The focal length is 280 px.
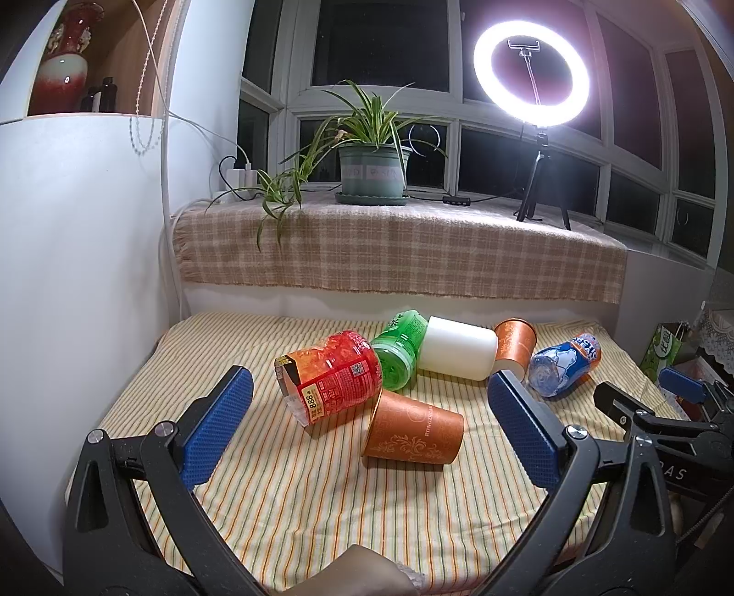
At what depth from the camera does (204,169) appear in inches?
20.82

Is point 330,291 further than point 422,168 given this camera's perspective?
No

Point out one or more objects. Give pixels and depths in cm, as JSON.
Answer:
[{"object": "green jar", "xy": [399, 348], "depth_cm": 32.3}, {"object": "red can", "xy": [332, 375], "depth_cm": 26.4}, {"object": "striped cloth", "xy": [298, 504], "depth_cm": 18.9}, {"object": "potted plant", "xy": [371, 169], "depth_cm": 48.9}, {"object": "orange paper cup", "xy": [413, 431], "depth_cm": 21.6}, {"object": "plaid-covered sill", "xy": [399, 247], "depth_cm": 44.3}]

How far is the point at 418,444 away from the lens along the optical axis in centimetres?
21.3

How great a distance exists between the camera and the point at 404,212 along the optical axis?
436 millimetres

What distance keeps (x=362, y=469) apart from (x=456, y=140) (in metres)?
1.196

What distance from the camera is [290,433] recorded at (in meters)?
0.266

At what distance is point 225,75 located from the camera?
0.493 m

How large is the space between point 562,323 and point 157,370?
74.0cm

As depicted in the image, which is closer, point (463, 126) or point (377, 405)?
point (377, 405)

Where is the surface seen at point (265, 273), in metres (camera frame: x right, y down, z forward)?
(-0.177, -0.028, 0.465)

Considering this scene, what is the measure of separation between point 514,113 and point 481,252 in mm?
323

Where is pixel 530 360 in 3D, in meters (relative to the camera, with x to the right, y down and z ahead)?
(0.224, 0.097, 0.336)

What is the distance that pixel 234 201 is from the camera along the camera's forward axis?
0.586 meters

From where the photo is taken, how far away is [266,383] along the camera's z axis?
33.7 centimetres

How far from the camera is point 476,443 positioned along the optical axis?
256 mm

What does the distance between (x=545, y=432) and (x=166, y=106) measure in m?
0.639

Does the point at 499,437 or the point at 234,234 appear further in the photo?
the point at 234,234
